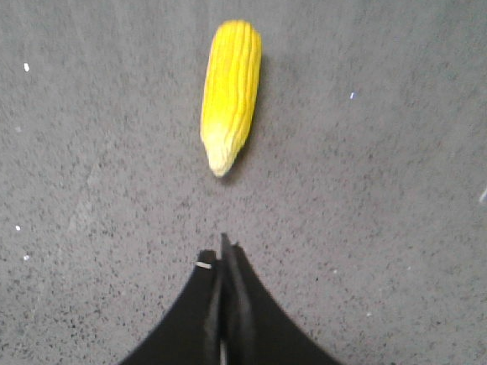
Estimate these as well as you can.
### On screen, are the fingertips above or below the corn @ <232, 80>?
Below.

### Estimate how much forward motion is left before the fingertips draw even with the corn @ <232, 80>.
10.4 inches.

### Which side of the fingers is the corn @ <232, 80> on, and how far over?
Right 0.4 inches.

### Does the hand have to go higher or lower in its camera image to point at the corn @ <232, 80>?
Up.

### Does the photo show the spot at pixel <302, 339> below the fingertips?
Yes.

